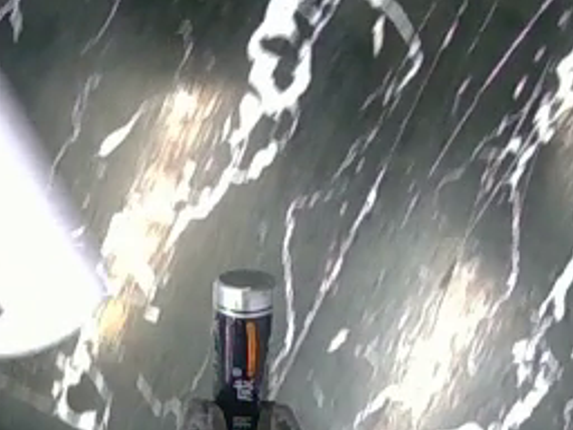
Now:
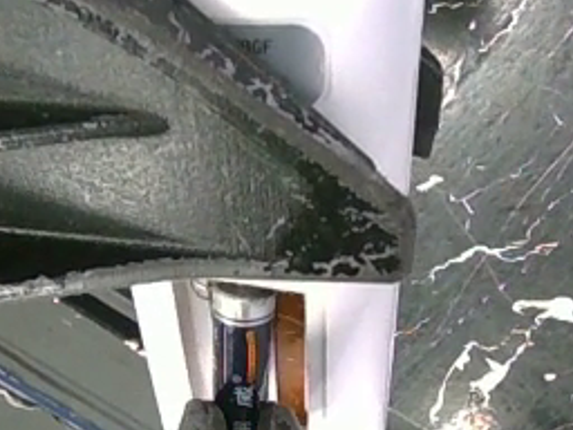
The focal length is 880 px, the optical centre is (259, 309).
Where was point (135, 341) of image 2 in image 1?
out of view
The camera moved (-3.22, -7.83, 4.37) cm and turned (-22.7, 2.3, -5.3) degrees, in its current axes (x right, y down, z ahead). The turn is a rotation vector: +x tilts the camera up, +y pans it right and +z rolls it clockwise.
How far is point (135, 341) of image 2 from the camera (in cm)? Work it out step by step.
Match in image 1: out of view, so can't triangulate
Depth by eye ≈ 35.9 cm
